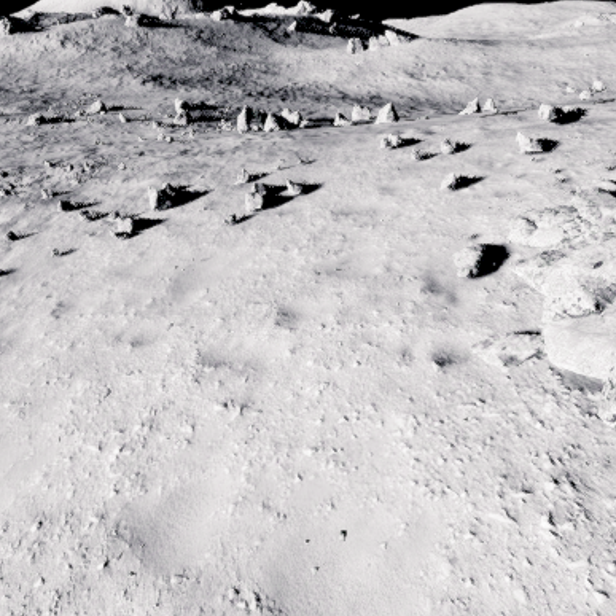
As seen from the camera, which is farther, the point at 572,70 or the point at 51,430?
the point at 572,70

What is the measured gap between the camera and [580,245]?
17.3 feet

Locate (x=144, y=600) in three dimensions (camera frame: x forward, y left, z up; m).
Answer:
(4.15, 1.22, -2.23)

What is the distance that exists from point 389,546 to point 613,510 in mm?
1644

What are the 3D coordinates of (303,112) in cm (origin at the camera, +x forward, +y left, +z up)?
(4674, 25, 1815)

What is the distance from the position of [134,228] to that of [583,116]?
32.5 ft

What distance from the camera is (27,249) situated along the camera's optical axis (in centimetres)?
1189

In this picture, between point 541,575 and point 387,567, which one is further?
point 387,567

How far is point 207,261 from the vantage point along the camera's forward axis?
8.97 metres

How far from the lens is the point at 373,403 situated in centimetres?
502

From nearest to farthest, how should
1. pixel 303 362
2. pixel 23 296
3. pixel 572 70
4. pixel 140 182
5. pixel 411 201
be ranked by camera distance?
pixel 303 362 < pixel 411 201 < pixel 23 296 < pixel 140 182 < pixel 572 70

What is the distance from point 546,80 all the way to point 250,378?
214 ft

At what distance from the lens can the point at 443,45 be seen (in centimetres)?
7622

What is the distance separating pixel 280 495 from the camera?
451 cm

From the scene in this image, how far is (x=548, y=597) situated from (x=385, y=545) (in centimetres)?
116

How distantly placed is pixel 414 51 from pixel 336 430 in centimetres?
8255

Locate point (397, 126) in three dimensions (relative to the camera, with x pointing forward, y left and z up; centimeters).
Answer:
(1698, -310, 624)

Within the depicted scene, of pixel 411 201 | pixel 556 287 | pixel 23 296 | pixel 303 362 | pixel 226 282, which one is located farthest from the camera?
pixel 23 296

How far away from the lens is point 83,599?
4335mm

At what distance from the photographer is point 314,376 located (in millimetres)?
5610

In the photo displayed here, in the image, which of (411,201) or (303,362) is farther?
(411,201)

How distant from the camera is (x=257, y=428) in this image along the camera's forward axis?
5.24 meters

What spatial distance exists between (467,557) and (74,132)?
4110cm
